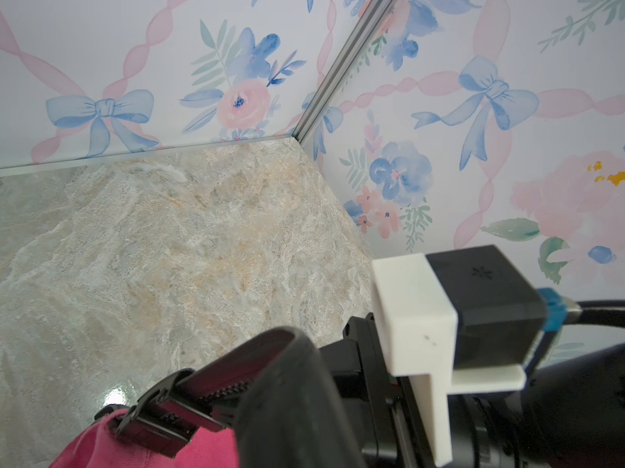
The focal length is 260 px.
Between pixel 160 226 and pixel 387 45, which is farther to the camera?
pixel 387 45

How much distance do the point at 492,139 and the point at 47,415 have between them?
790 millimetres

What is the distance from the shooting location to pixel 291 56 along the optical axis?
548 millimetres

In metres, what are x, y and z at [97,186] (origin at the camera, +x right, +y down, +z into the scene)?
(-0.343, -0.071, 0.386)

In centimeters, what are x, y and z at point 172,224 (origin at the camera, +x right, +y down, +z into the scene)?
(-24.2, -1.6, 42.7)

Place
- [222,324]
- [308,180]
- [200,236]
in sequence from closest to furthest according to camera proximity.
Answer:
[222,324], [200,236], [308,180]

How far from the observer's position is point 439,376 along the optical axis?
0.09 m

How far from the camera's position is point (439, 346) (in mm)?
79

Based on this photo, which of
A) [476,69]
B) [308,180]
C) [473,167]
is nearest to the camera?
[476,69]

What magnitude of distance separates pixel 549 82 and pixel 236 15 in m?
0.53

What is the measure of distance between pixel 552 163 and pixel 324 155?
504mm

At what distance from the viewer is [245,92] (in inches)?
21.37

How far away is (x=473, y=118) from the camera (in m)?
0.57

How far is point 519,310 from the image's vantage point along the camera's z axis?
0.08 m

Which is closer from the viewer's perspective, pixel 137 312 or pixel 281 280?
pixel 137 312

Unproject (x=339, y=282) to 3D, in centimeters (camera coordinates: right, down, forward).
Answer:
(5.5, 10.1, 58.1)

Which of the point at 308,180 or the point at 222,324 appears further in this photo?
the point at 308,180

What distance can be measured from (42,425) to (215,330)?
7.89 inches

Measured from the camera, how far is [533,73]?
501 mm

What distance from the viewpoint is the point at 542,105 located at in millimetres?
506

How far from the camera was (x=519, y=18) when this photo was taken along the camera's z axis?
0.49 m

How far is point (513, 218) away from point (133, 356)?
709 mm

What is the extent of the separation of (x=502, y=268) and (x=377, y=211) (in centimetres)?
68.4
